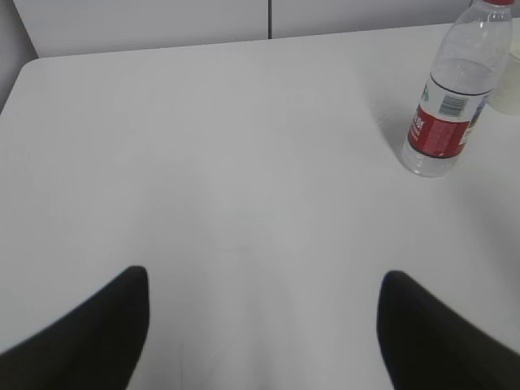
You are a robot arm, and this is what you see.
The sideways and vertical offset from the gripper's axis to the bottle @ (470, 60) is 18.6 cm right and 4.4 cm up.
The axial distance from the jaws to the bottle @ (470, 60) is 27.9 cm.
